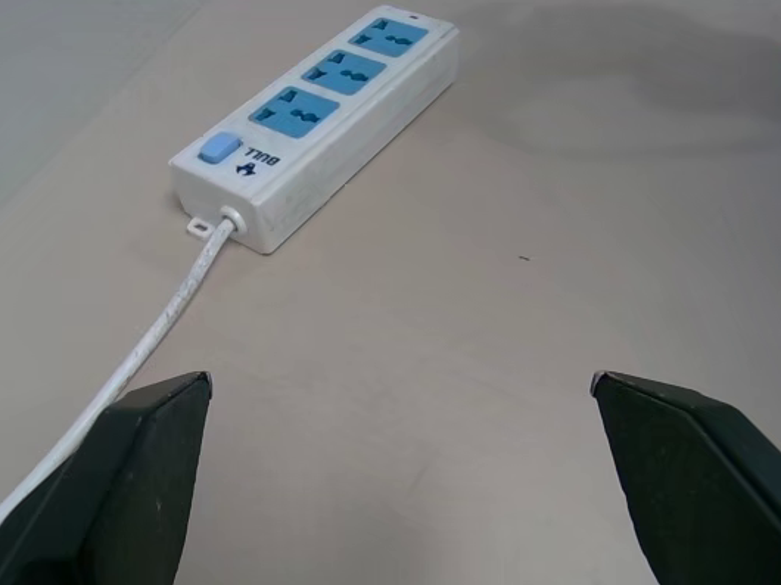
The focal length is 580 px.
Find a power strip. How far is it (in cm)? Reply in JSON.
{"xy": [271, 164], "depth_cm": 25.8}
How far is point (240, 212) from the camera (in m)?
0.258
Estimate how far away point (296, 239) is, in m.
0.285
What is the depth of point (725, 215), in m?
0.273
